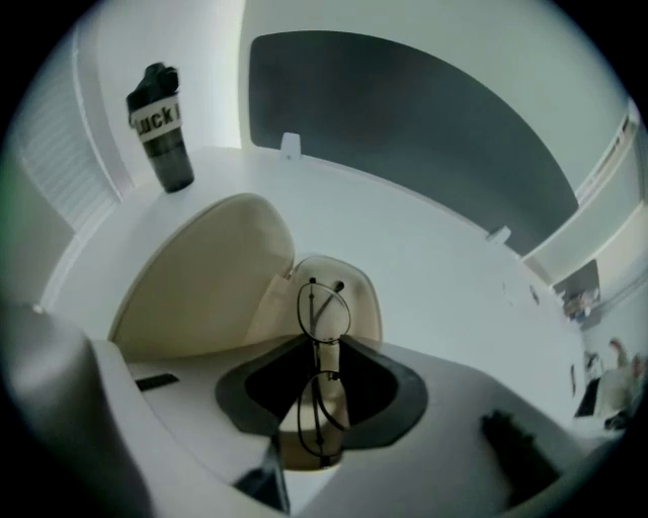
**What's the camera's distance to the point at 375,300 (meters)?**
0.167 m

**Which is closer: the point at 243,130, the point at 395,309?**
The point at 395,309

**camera to the point at 438,188 distance pls
Give it in meters.**
0.249 m

**Checking: how far is the point at 427,346 from my camera right now (meters)?**
0.143 m

**How far back from the lens is the point at 184,216 (meters)?**
0.204 m

**What's the z-distance of the point at 340,203 from the camera (meters)?**
0.258 m

**Distance, the point at 427,346 to the point at 395,309 (meters)?**
0.060 m

